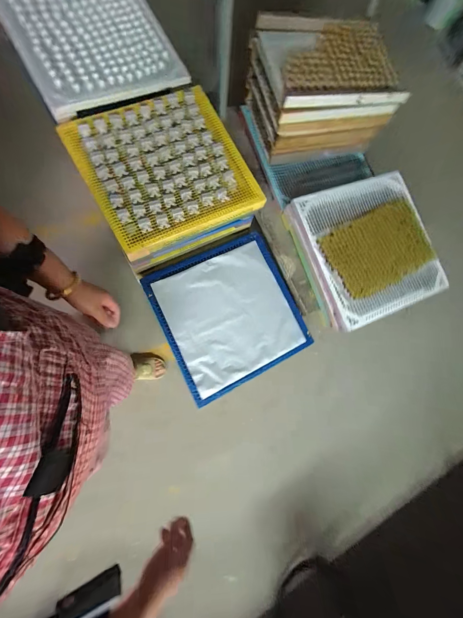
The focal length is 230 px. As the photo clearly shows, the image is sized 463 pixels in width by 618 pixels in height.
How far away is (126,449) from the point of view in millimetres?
1245

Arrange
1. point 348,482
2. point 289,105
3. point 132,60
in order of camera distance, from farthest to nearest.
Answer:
1. point 348,482
2. point 132,60
3. point 289,105

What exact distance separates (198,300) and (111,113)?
0.831m

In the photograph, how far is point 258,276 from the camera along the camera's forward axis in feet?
3.633

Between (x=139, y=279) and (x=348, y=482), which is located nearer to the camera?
(x=139, y=279)

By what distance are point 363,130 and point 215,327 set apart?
1.199 metres

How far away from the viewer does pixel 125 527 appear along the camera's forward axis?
3.347 ft

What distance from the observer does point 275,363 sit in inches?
42.40

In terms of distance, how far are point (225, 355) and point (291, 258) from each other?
1.868 feet

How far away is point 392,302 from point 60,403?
1226 mm

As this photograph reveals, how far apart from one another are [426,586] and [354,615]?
0.369 meters

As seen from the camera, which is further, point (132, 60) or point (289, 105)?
point (132, 60)

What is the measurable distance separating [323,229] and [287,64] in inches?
25.15

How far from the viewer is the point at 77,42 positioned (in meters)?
0.990

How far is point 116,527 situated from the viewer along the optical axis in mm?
1023

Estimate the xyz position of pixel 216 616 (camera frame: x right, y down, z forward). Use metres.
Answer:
(-0.067, 1.343, 1.007)

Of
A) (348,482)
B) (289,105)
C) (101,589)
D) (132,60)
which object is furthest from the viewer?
(348,482)

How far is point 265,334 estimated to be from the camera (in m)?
1.060

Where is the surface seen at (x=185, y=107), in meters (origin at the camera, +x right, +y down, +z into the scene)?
(-0.200, -0.870, 0.996)

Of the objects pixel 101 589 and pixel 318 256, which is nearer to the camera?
pixel 101 589

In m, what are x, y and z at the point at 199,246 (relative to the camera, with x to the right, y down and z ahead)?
(-0.157, -0.303, 1.114)

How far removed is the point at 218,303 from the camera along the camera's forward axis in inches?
41.81

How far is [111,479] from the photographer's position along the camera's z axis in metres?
1.162
